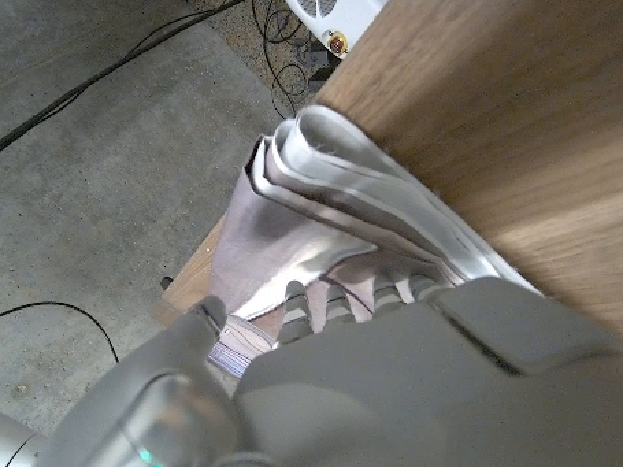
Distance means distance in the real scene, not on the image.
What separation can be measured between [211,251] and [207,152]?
78.7 cm

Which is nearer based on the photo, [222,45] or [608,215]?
[608,215]

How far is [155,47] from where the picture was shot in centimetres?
105.7

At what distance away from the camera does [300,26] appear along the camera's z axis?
39.65 inches

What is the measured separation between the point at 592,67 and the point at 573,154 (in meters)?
0.028

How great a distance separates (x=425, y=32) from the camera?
116 millimetres

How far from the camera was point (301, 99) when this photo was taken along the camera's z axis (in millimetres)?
1141

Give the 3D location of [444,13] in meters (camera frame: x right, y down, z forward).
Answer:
(0.044, -0.068, 0.110)

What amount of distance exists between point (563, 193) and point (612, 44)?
5.1 cm

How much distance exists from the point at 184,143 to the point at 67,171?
339mm

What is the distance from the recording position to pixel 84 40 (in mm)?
957

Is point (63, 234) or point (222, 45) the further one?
point (222, 45)

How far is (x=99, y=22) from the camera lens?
999 millimetres

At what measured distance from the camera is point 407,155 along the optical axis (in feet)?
0.477

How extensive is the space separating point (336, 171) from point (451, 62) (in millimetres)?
54

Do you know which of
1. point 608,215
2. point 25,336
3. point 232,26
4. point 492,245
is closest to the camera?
point 608,215

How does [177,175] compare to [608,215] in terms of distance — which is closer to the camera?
[608,215]

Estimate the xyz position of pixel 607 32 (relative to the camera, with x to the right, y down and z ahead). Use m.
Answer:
(0.085, -0.053, 0.099)

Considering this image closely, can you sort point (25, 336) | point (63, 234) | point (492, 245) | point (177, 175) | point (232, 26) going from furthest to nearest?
point (232, 26) > point (177, 175) > point (63, 234) > point (25, 336) > point (492, 245)

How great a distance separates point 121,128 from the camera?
91.3 centimetres

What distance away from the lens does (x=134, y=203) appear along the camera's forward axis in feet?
2.838

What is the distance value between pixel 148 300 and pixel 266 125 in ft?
2.308

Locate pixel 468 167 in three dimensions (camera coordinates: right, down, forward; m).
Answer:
(0.068, -0.026, 0.141)
